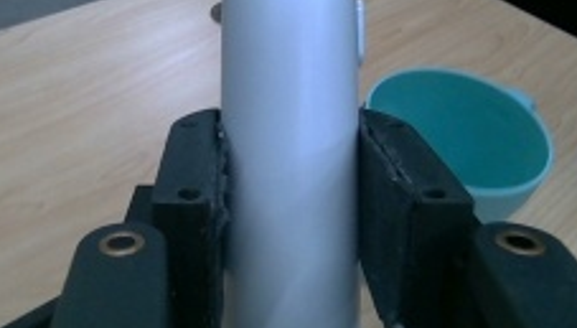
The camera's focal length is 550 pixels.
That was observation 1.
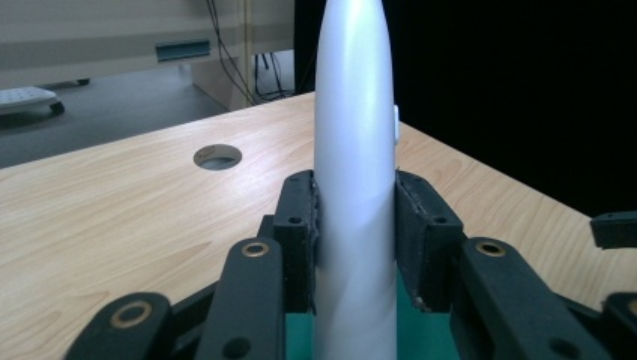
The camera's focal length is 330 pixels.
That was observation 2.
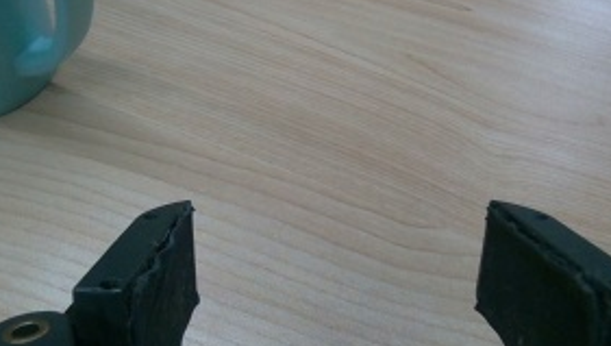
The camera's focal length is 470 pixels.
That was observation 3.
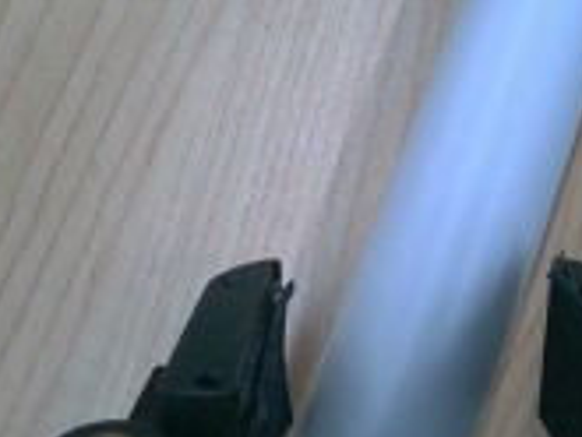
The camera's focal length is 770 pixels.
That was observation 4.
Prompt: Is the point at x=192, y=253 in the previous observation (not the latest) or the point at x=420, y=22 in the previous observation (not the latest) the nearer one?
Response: point at x=192, y=253 in the previous observation (not the latest)

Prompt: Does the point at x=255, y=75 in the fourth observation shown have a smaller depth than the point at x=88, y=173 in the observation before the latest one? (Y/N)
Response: Y

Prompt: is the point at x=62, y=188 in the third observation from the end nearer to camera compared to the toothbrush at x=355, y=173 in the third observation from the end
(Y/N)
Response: N

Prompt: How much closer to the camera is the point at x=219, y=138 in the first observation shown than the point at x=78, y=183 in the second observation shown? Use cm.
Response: 19.0

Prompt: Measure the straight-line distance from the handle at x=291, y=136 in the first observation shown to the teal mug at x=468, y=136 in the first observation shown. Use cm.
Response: 25.2

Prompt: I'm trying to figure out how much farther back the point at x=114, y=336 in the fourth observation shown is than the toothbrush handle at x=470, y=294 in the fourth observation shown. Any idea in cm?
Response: 3.0

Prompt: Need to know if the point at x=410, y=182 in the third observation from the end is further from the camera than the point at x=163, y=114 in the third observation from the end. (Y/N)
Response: N

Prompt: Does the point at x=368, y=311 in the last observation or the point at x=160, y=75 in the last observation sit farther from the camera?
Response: point at x=160, y=75 in the last observation

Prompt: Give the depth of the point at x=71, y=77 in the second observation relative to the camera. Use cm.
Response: 107.8

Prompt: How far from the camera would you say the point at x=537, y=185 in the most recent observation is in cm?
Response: 11.4

